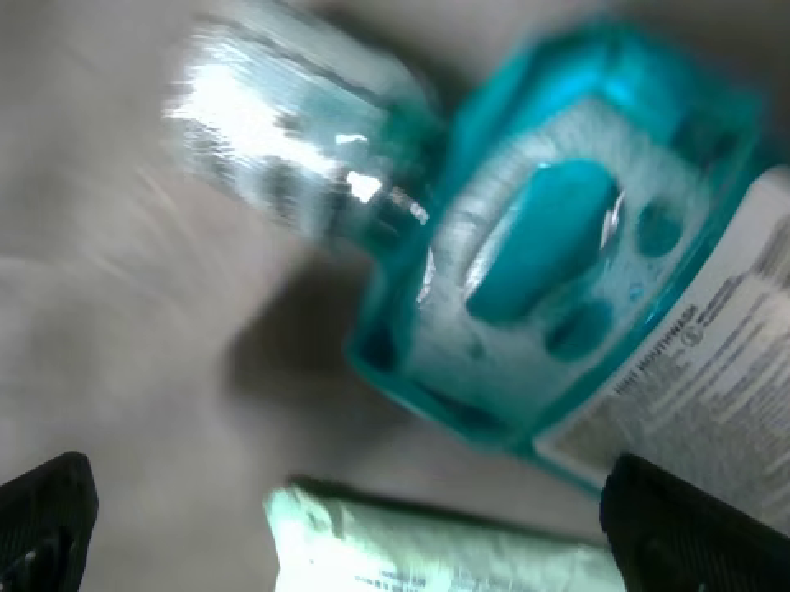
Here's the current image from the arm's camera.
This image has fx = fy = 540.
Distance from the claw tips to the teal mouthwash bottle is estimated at 5.5 cm.
